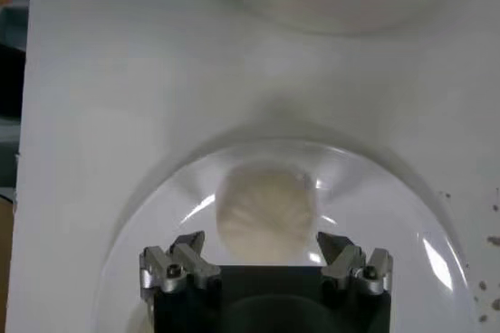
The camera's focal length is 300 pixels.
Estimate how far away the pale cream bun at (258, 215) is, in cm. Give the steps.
Physical size ~ 8.5 cm
Endpoints: (216, 215), (312, 215)
Apparent size = 312 - 216 = 96 px
Depth = focal length * physical size / apparent size = 300 * 8.5 / 96 = 26.6 cm
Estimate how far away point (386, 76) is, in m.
0.281
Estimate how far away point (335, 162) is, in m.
0.249
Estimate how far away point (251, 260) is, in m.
0.266
